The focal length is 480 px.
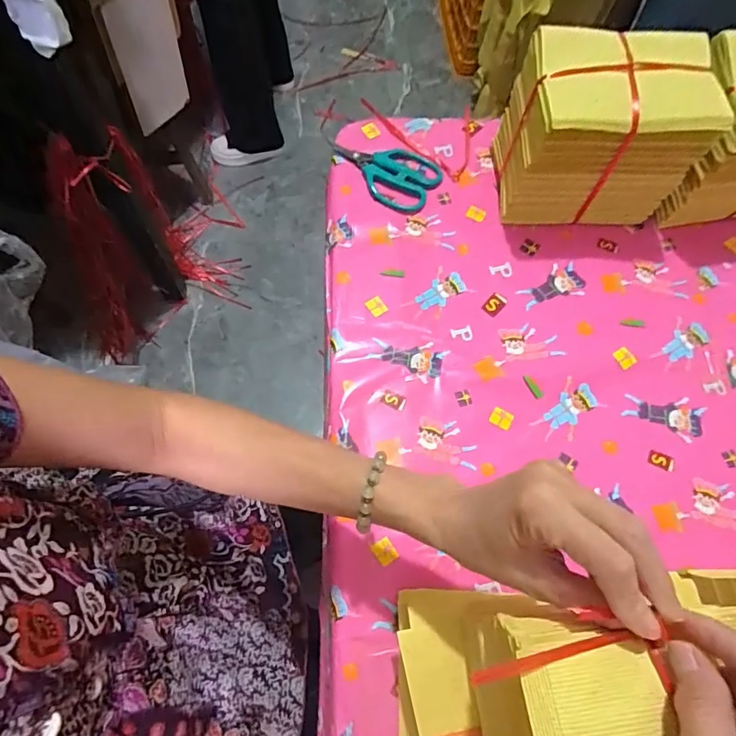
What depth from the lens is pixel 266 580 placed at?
1.788 ft

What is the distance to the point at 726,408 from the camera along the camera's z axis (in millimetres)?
494

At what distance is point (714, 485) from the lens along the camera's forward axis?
1.506 ft

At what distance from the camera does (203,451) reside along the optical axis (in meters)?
0.323

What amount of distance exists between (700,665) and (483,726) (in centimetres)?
16.9

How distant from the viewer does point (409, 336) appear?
1.654ft

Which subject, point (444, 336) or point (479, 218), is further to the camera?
point (479, 218)

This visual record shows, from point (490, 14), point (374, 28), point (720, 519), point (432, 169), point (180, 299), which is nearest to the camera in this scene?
point (720, 519)

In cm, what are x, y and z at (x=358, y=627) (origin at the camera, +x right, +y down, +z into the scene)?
(-0.9, 21.7, 38.2)

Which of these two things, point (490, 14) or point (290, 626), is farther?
point (490, 14)

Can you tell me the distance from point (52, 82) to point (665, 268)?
1.326 meters

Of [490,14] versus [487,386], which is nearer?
[487,386]

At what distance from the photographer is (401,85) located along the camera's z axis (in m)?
1.707

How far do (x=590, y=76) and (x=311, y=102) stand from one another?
143.2cm

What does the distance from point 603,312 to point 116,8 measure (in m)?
1.029

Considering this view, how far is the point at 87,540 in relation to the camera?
316mm

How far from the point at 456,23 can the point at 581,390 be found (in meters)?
1.628

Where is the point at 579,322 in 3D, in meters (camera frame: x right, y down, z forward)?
(0.220, -0.045, 0.521)

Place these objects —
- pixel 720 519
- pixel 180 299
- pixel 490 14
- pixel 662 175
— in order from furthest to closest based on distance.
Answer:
1. pixel 490 14
2. pixel 180 299
3. pixel 662 175
4. pixel 720 519

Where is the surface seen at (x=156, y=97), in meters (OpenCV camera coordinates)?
(-0.472, -0.590, 1.075)

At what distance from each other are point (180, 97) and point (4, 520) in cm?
112.6

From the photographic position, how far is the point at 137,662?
1.216 feet

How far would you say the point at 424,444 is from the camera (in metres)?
0.458
